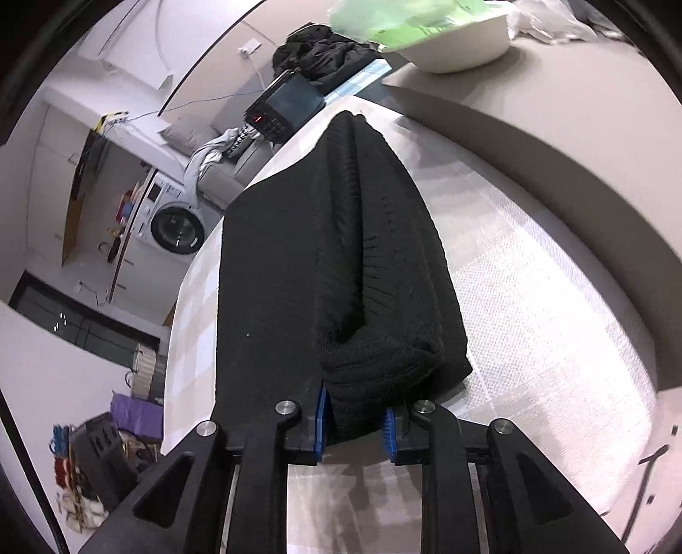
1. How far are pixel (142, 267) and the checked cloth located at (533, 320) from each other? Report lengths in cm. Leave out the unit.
287
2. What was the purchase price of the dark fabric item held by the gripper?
The purchase price of the fabric item cannot be determined from the photo.
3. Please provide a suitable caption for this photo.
A gripper handles a dark, ribbed piece of fabric on a covered table in a room.
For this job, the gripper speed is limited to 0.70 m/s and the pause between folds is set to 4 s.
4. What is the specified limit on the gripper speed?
0.70 m/s
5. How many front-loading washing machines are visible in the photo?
There is one front-loading washing machine visible.
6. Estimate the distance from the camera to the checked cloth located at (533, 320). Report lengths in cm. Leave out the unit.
12
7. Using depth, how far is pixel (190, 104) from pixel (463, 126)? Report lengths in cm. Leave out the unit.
247
